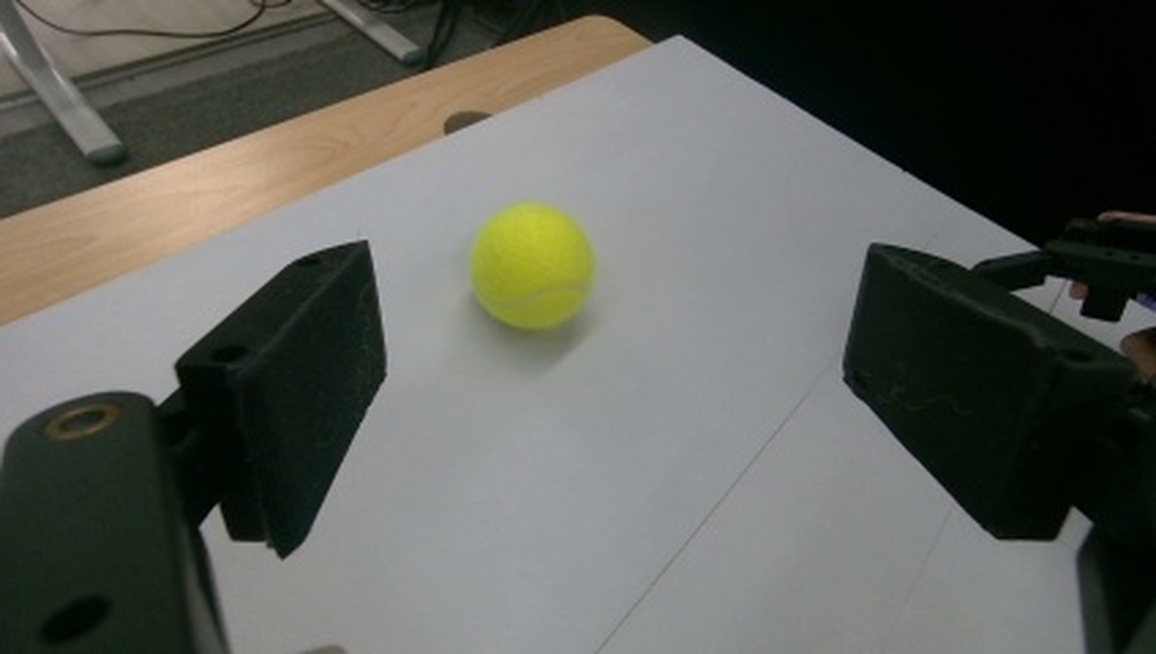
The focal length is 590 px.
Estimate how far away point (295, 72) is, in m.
1.55
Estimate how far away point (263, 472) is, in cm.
7.1
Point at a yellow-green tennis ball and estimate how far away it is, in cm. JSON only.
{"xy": [533, 254], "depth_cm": 28.8}
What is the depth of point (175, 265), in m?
0.32
